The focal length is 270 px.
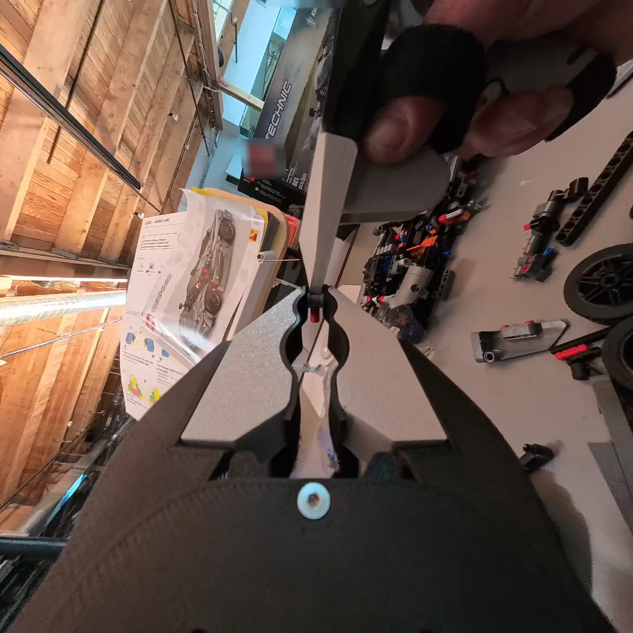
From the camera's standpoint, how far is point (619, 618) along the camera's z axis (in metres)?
0.11

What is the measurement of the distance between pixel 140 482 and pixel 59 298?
13.665 feet

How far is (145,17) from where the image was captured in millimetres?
3689

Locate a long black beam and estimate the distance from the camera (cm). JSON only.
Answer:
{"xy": [596, 202], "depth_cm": 16.7}

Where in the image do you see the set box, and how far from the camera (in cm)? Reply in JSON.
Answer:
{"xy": [284, 113], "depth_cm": 50.6}

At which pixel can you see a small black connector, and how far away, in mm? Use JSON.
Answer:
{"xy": [315, 299], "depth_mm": 132}

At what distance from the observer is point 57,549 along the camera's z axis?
73.6 cm

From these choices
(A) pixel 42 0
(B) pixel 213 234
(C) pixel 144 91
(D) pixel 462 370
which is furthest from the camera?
(C) pixel 144 91

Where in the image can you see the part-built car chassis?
(411, 260)

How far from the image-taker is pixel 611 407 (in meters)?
0.13

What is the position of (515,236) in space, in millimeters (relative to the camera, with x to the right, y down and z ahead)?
(164, -66, 219)

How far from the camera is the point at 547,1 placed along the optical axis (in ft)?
0.28

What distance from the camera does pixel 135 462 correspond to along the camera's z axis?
0.06 metres

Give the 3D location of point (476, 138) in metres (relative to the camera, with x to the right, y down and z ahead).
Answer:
(0.074, -0.082, 0.122)

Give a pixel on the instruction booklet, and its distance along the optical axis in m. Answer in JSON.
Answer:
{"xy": [192, 291], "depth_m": 0.431}

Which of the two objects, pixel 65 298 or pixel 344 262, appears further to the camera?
pixel 65 298

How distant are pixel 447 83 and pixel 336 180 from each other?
4.7 cm

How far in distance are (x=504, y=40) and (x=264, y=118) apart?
51.0cm

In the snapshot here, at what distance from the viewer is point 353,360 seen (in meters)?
0.09

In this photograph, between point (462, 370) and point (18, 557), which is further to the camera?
point (18, 557)

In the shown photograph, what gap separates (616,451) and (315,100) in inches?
25.20

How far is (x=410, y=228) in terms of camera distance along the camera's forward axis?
1.006 feet
